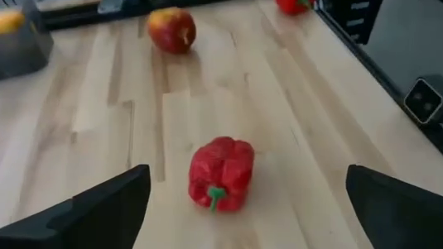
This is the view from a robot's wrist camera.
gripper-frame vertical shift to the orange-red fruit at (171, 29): 5.8cm up
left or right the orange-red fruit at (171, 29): Left
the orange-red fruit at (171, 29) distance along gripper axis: 37.1cm
